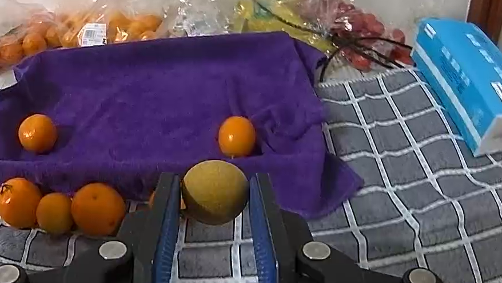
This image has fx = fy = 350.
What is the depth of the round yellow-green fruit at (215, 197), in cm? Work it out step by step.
True size ≈ 2.3 cm
Edge pixels: (215, 160), (215, 224)
Apparent size = 224 − 160 = 64 px
Depth = focal length × true size / apparent size = 350 × 2.3 / 64 = 12.6 cm
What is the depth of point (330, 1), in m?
0.408
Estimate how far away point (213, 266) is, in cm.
22.0
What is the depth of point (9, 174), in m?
0.273
